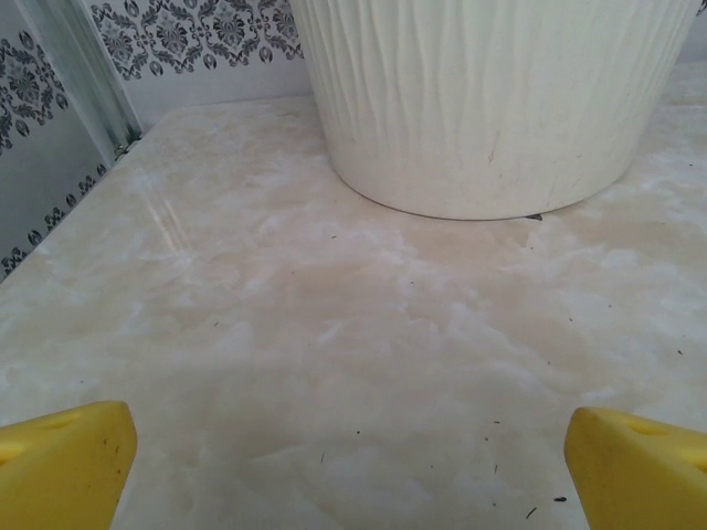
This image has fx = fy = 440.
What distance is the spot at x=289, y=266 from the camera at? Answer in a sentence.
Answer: In this image, the depth of the spot at x=289, y=266 is roughly 10.0 inches.
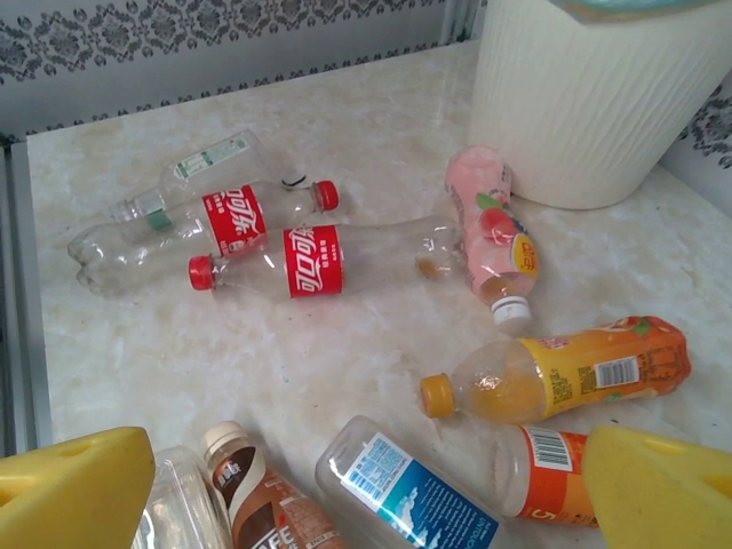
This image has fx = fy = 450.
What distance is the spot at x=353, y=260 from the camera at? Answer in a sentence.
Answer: In this image, the depth of the spot at x=353, y=260 is roughly 15.6 inches.
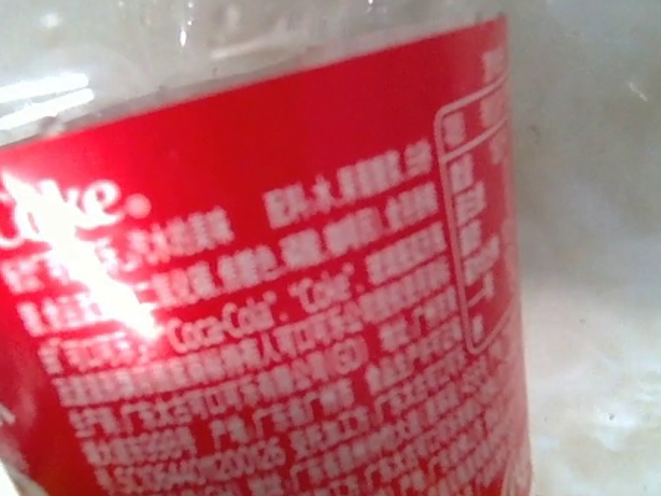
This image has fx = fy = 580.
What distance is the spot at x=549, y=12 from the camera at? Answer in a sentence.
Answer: In this image, the depth of the spot at x=549, y=12 is roughly 5.6 inches.
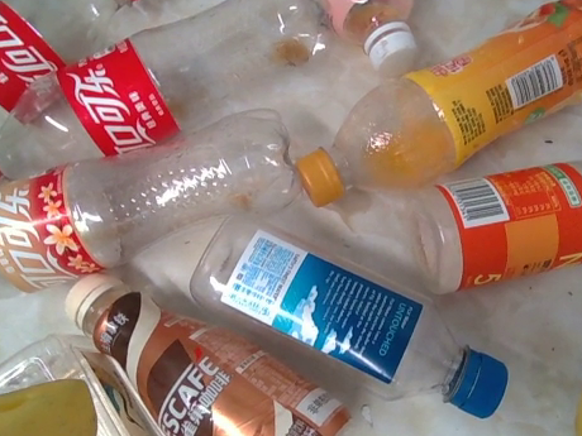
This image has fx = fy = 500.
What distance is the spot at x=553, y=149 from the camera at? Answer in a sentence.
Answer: In this image, the depth of the spot at x=553, y=149 is roughly 12.2 inches.
